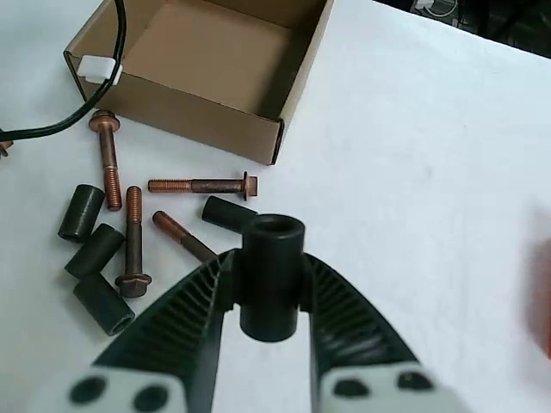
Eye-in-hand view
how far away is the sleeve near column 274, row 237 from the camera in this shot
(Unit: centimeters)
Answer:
12.4 cm
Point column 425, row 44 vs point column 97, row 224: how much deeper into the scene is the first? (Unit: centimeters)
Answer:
13.0 cm
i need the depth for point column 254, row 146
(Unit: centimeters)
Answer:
27.9 cm
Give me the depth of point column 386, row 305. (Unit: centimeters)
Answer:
25.9 cm
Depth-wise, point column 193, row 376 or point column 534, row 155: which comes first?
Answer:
point column 193, row 376
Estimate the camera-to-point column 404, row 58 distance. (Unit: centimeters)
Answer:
37.3 cm
